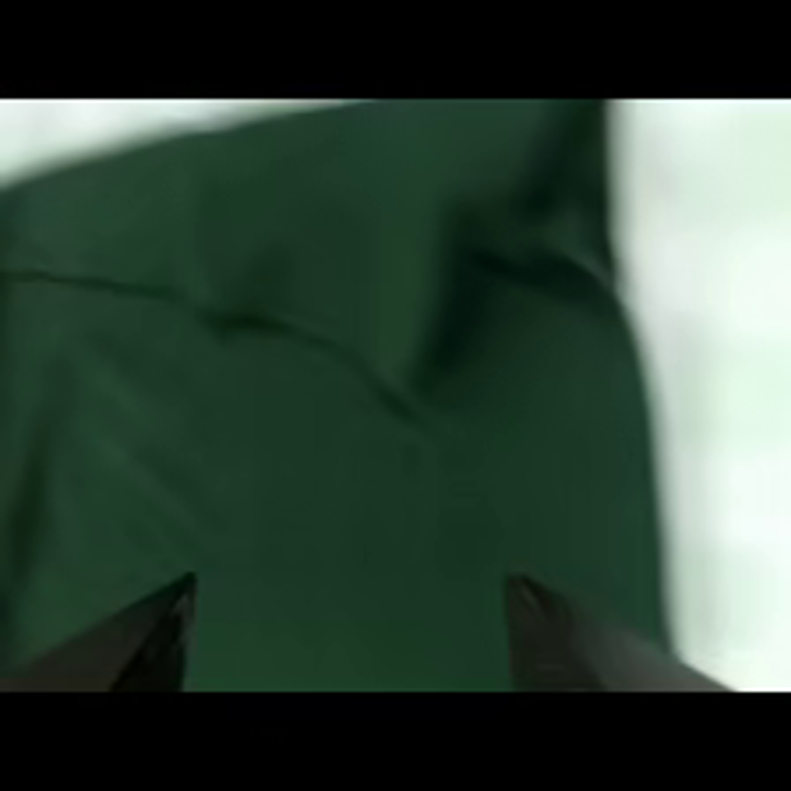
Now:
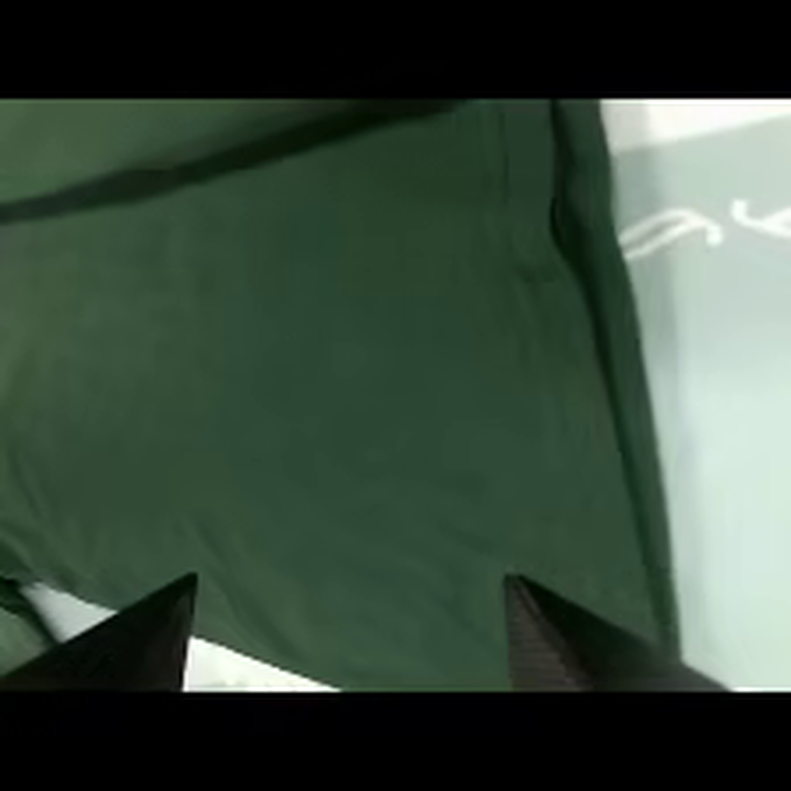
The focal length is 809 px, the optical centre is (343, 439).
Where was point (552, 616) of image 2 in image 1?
on the gripper
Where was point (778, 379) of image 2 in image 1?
out of view
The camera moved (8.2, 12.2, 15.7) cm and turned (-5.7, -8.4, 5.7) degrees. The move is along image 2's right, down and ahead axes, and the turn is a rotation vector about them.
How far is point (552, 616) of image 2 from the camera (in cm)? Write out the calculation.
In image 1: it moves with the camera, so can't triangulate
Estimated depth ≈ 16.6 cm
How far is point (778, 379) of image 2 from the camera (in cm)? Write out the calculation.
In image 1: out of view, so can't triangulate
Estimated depth ≈ 17.7 cm
